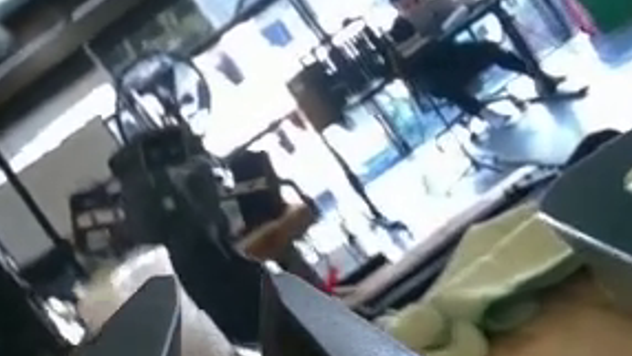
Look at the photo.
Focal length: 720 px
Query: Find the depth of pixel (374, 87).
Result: 14.4 ft
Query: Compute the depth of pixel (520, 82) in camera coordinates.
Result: 14.3 ft
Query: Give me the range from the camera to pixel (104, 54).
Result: 15.1 ft
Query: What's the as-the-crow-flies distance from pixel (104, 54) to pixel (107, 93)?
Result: 0.9 ft
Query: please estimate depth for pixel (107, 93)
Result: 15.1 ft
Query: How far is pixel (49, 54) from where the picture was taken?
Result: 14.9 ft
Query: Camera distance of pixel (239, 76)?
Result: 15.1 ft
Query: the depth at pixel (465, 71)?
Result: 14.4 ft
